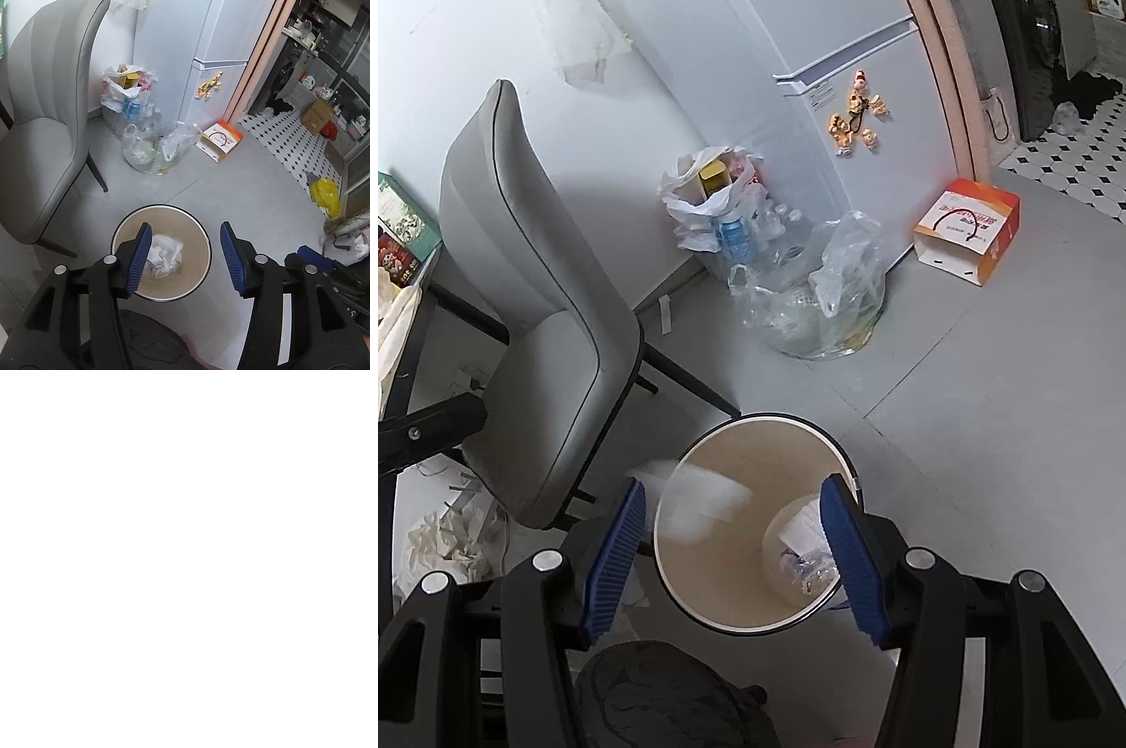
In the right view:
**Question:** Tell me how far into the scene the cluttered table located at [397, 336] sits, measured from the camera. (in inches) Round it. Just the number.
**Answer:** 16

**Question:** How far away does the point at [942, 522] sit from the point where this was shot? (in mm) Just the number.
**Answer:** 665

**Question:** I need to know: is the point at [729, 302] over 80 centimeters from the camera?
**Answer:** yes

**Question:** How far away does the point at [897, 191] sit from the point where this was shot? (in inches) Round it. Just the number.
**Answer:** 33

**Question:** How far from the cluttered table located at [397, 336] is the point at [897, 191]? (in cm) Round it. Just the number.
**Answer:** 103

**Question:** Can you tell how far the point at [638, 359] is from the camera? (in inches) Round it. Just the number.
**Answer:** 27

